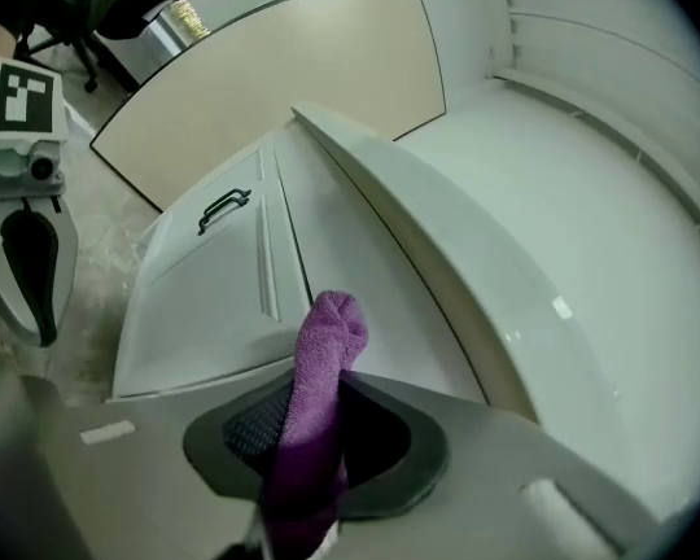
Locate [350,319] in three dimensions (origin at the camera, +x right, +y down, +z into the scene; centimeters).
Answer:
(0.1, 2.3, 11.5)

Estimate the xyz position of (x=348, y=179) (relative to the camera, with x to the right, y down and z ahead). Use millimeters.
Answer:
(-1, -128, 234)

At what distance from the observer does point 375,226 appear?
18.6 cm

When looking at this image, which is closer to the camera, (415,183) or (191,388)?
(415,183)

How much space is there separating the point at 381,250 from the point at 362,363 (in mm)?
95

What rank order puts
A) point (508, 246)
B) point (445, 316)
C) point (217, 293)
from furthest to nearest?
point (217, 293), point (445, 316), point (508, 246)

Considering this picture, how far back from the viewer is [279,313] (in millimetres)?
173

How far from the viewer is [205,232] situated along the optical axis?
303mm

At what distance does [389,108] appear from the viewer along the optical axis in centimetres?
90.4

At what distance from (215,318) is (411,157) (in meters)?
0.26

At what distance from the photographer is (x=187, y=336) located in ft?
0.65

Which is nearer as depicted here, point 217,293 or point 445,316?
point 445,316

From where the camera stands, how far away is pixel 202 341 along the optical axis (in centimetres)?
18.6

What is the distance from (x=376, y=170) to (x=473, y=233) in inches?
3.85

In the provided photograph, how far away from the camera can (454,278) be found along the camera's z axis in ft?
0.33

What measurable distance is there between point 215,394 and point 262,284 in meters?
0.12

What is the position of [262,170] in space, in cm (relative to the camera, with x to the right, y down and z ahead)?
(-17.4, -22.5, 34.3)

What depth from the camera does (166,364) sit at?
0.19 metres

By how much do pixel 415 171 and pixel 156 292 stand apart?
1.526ft

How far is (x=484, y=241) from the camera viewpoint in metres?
0.10

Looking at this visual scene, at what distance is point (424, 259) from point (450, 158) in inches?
40.89

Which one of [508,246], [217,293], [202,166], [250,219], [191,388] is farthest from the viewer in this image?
[202,166]

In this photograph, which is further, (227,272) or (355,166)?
(227,272)
